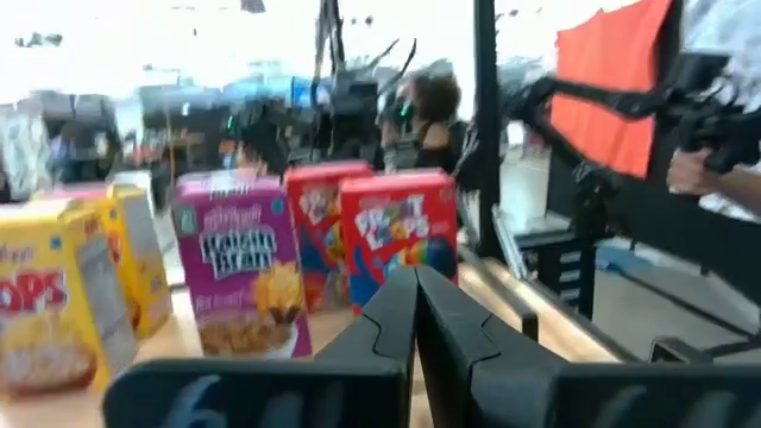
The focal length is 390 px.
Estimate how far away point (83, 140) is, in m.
4.267
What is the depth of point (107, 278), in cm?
27.8
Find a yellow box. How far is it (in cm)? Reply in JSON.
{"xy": [48, 310], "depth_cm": 25.1}
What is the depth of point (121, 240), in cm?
31.4
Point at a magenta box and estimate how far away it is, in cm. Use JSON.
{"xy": [239, 279], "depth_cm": 26.3}
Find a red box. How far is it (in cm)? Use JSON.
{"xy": [398, 226], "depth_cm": 25.2}
